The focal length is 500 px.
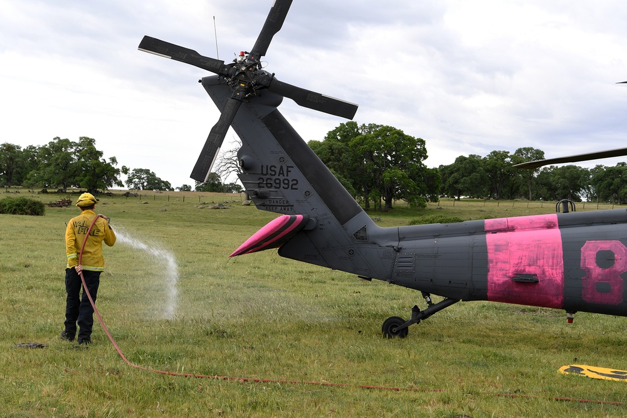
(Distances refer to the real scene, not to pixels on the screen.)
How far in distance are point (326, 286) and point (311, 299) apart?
221 cm

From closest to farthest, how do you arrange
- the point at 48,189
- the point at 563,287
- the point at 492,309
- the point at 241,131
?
the point at 563,287, the point at 241,131, the point at 492,309, the point at 48,189

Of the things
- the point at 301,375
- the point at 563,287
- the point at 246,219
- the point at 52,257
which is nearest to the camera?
the point at 301,375

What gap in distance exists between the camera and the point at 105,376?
588cm

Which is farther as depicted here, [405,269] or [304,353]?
[405,269]

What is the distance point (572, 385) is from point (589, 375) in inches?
24.5

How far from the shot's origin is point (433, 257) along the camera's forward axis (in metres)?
8.83

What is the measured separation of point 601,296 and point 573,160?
2215mm

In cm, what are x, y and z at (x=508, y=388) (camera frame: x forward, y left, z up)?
(623, -243, -223)

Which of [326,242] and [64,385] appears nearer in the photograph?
[64,385]

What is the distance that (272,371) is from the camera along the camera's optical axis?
6.69m

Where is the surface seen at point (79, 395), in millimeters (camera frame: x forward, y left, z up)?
(5320, 2482, -1979)

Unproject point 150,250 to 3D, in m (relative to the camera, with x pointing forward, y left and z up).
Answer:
(22.83, 7.45, -1.89)

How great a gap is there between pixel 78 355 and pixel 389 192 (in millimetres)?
53686

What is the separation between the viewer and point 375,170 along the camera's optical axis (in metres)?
60.6

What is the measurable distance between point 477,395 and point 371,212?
5190cm

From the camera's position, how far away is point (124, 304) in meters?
10.8

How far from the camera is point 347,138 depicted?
7106cm

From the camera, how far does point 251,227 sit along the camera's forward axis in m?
42.2

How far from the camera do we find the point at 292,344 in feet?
26.3

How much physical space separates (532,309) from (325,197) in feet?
20.0

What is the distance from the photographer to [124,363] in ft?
21.4

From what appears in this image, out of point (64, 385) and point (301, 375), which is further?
point (301, 375)
